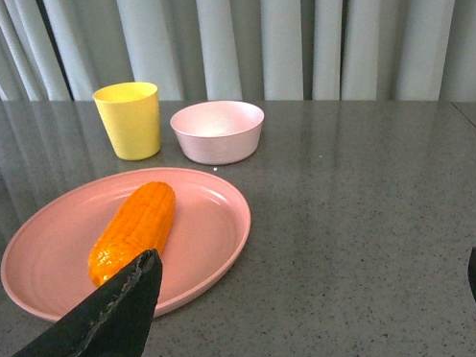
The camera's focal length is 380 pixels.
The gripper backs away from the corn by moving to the right.
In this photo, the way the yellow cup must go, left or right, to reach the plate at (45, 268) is left.
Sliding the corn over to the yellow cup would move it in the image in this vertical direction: up.
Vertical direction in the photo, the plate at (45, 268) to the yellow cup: up.
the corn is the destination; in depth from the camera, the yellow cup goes closer
